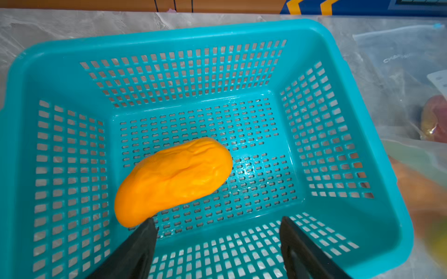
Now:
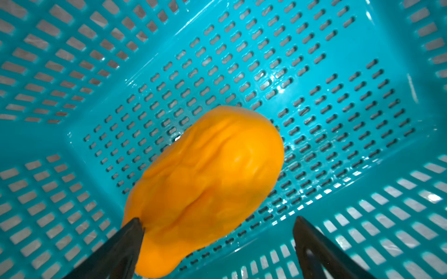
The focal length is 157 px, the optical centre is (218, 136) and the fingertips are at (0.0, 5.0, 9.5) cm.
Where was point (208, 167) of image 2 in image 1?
[197, 156]
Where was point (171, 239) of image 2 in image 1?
[159, 190]
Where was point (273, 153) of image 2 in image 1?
[226, 163]
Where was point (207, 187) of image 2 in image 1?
[195, 163]
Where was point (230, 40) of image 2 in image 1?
[224, 116]
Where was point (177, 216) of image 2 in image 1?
[173, 173]
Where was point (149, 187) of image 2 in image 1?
[162, 156]
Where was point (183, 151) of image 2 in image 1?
[190, 145]
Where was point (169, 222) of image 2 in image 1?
[165, 176]
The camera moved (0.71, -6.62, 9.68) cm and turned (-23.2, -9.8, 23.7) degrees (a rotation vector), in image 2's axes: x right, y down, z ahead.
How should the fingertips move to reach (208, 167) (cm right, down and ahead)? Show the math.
In image 1: (197, 156)
Lens distortion: small
Without the rotation = (197, 156) rotated by (23.2, 9.8, -23.7) degrees = (220, 94)
Shift in y = 94 - 167 = -73 px
Pixels from centre = 94 - 136 = -42 px
Depth = (focal length * move down - pixels from centre * move ahead) / shift = (157 * (-6.62) - (-42) * 9.68) / (-73) = (-1039.34 - (-406.56)) / (-73) = -632.78 / (-73) = 8.7 cm
Right of the camera = (x - centre x) * depth / focal length = (208 - 218) * 8.7 / 157 = -0.6 cm
Down from the camera = (y - centre y) * depth / focal length = (167 - 136) * 8.7 / 157 = 1.7 cm
From the fingertips = (right, down, depth) - fingertips = (-0.6, 1.7, 8.7) - (0.0, 5.0, 9.5) = (-0.6, -3.3, -0.8) cm
Between the fingers? no
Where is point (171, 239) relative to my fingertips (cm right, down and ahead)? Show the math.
In image 1: (159, 190)
Lens distortion: small
Without the rotation = (159, 190) rotated by (23.2, 9.8, -23.7) degrees = (202, 137)
Shift in y = 137 - 239 = -102 px
Pixels from centre = 137 - 136 = 1 px
Depth = (focal length * move down - pixels from centre * move ahead) / shift = (157 * (-6.62) - 1 * 9.68) / (-102) = (-1039.34 - 9.68) / (-102) = -1049.02 / (-102) = 10.3 cm
Right of the camera: about -3.1 cm
Down from the camera: about 6.3 cm
From the fingertips = (right, down, depth) - fingertips = (-3.1, 6.3, 10.3) - (0.0, 5.0, 9.5) = (-3.1, 1.3, 0.8) cm
Between the fingers? maybe
